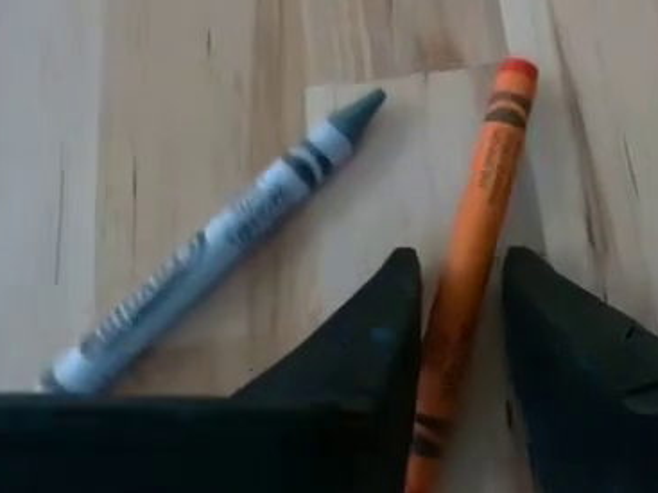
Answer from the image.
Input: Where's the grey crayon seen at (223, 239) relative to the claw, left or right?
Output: Easy: left.
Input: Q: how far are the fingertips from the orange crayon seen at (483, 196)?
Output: Approximately 0.03m.
